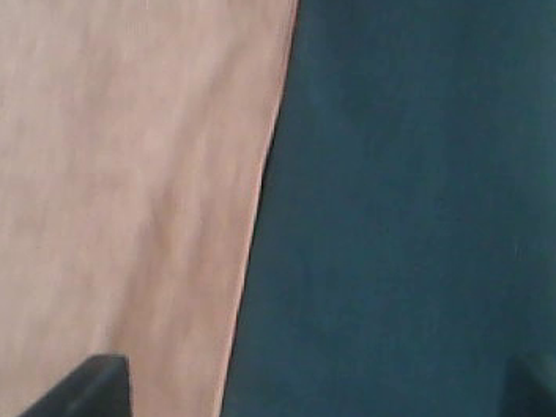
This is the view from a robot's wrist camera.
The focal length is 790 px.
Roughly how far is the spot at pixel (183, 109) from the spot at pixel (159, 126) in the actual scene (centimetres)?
Roughly 1.8 cm.
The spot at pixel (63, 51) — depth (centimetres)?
The depth is 52.2 cm.
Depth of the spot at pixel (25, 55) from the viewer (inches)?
Somewhere near 20.6 in.
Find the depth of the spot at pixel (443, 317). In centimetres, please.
Maybe 45.4 cm.
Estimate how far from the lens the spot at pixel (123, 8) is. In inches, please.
Estimated at 20.6 in.
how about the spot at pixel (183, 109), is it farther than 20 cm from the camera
yes
